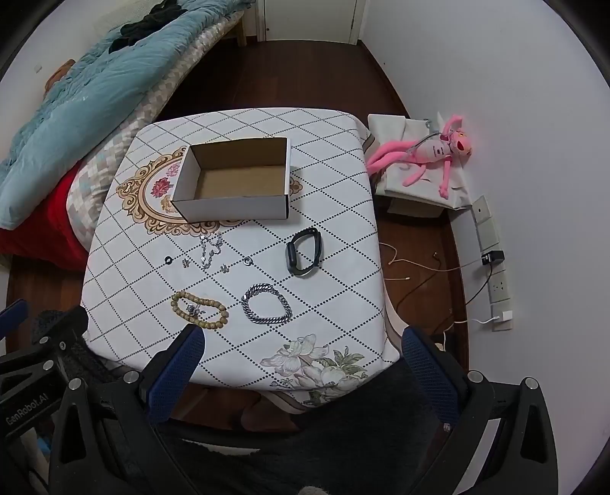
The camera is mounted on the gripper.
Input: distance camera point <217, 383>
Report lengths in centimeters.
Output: ~29.8 cm
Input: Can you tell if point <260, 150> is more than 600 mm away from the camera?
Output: no
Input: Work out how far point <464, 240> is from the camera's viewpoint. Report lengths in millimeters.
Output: ~728 mm
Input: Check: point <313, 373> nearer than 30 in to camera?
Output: yes
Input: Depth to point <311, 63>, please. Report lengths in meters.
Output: ~1.314 m
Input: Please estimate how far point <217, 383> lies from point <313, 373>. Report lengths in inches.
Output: ~5.7 in
